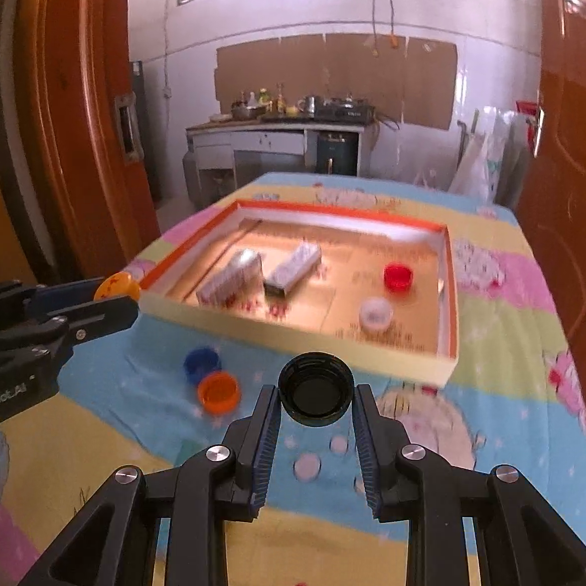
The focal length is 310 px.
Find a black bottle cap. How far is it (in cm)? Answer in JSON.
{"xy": [317, 386], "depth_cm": 11.8}
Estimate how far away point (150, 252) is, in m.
0.372
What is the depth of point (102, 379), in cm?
21.9
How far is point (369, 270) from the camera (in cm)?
32.6
